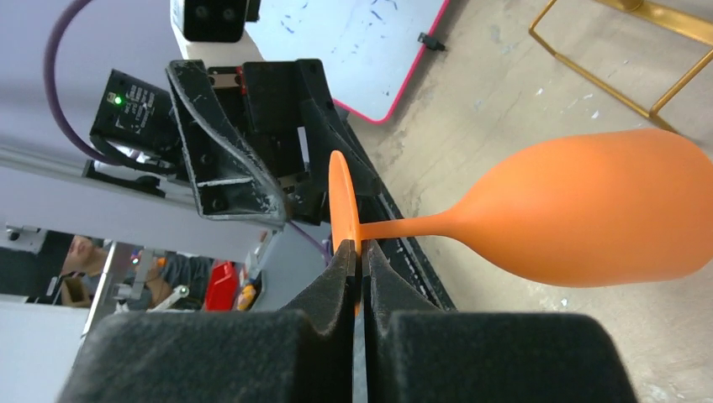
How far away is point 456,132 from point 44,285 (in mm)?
1213

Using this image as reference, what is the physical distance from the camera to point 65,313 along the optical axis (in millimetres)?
2537

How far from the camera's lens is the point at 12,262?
993 millimetres

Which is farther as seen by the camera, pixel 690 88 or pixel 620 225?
pixel 690 88

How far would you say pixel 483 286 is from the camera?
37.3cm

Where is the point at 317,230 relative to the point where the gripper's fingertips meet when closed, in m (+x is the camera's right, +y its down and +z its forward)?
(-0.092, 0.032, 0.599)

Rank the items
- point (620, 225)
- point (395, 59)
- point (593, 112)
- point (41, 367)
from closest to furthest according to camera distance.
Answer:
point (620, 225) → point (593, 112) → point (395, 59) → point (41, 367)

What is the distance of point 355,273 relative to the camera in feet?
0.353

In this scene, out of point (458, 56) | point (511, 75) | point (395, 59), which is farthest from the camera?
point (395, 59)

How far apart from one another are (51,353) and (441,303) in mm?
3088

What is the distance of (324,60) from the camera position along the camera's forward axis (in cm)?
58.2

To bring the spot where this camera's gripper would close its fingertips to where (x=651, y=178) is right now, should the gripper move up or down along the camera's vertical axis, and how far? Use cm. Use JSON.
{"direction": "up", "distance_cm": 2.6}

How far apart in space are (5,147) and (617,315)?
3.139 ft

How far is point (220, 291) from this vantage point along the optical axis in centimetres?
122.6

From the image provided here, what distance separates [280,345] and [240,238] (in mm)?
1114

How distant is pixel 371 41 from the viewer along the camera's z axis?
554mm

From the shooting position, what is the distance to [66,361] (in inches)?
96.19

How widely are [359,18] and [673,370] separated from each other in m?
0.545

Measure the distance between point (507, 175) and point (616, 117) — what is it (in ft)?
0.719

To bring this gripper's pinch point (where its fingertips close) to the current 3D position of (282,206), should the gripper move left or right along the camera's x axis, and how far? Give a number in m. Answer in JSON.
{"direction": "left", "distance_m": 0.041}

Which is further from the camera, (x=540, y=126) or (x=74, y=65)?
(x=74, y=65)

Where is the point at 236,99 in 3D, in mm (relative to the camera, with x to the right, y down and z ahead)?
(-89, -76, 256)

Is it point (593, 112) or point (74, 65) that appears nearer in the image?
point (593, 112)

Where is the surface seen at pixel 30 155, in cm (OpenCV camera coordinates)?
(-62.9, -9.8, 68.1)

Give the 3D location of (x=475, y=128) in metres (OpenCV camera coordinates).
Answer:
(0.135, -0.096, 0.439)

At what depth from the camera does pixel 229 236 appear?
107.0cm

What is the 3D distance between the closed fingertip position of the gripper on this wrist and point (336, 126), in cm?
12.7
